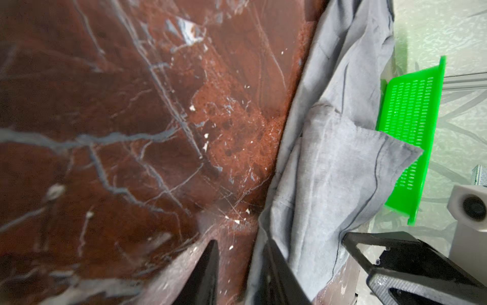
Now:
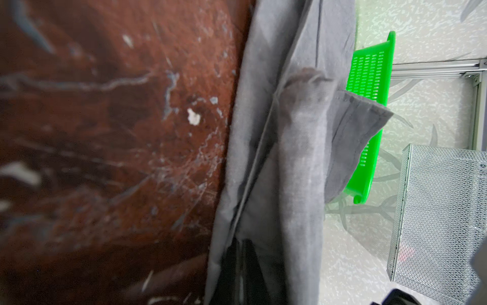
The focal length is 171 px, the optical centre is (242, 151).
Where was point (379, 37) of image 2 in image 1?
[434, 53]
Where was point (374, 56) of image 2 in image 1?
[422, 81]
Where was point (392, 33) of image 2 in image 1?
[442, 57]
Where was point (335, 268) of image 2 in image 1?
hidden
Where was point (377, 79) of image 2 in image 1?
[426, 105]
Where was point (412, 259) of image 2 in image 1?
out of view
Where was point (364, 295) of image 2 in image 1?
out of view
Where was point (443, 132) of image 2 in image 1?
out of view
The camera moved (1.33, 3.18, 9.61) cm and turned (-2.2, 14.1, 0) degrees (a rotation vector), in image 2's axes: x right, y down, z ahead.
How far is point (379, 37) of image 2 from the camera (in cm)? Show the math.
Same point in image 1: (434, 53)
Lens distortion: small, but non-square pixels can throw off triangulation
Depth ≈ 52.1 cm
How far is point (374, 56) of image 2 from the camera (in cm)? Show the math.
Same point in image 1: (422, 81)
Lens distortion: small, but non-square pixels can throw off triangulation
Depth ≈ 38.4 cm
